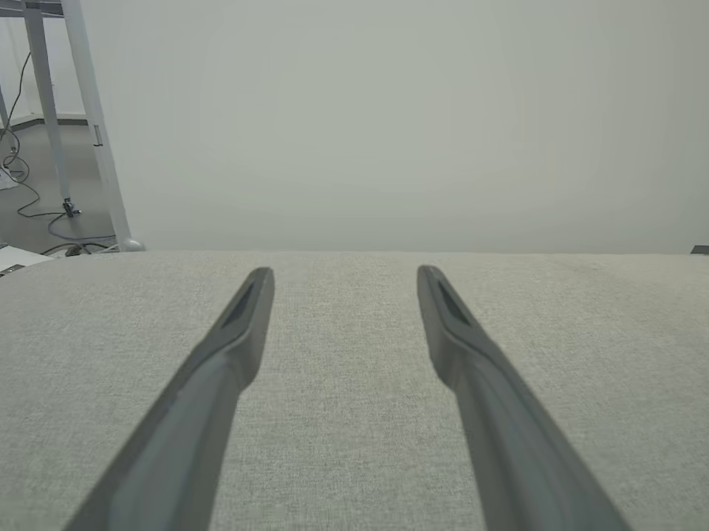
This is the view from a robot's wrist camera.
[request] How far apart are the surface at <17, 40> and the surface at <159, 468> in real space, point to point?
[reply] ~2750 mm
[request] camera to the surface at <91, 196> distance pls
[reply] ~1287 mm
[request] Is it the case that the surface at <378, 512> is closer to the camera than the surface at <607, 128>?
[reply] yes
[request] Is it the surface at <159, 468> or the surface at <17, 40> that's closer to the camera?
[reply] the surface at <159, 468>
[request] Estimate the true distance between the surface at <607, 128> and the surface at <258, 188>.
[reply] ~589 mm
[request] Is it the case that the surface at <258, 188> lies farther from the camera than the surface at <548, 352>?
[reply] yes
